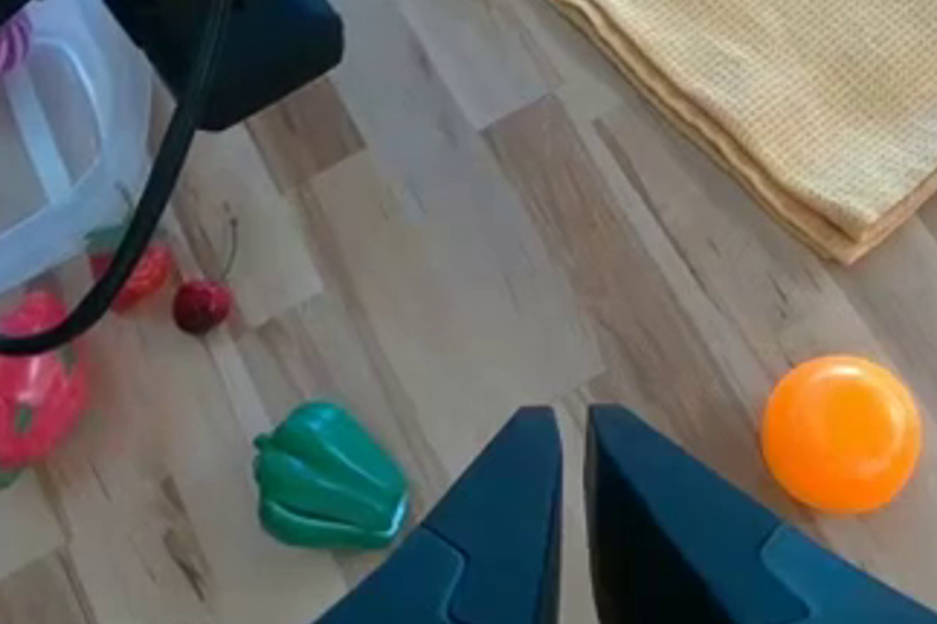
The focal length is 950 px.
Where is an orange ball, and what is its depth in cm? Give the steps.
Pixel: (842, 425)
Endpoints: (764, 433), (921, 433)
Apparent size = 921 - 764 = 157 px
Real size ≈ 5.3 cm
Depth = focal length * real size / apparent size = 950 * 5.3 / 157 = 32.1 cm
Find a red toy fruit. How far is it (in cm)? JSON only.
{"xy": [13, 401], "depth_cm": 35.4}
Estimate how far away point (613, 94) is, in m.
0.421
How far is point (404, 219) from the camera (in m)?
0.409
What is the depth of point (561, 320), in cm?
38.7
